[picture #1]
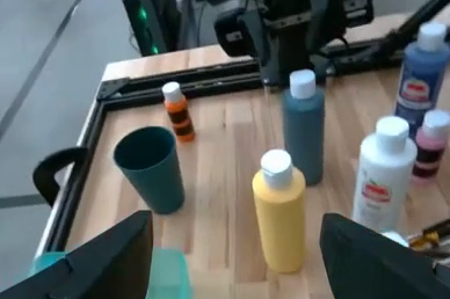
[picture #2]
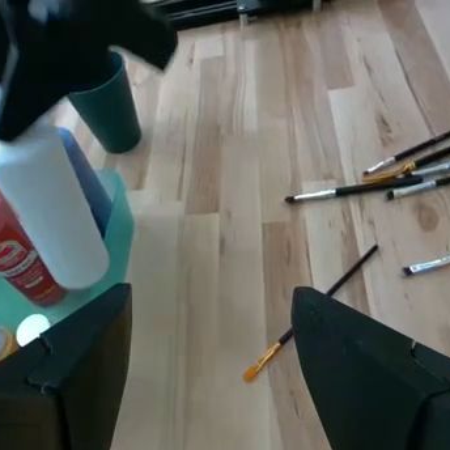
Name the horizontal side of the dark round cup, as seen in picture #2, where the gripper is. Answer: right
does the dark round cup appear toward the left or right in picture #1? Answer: left
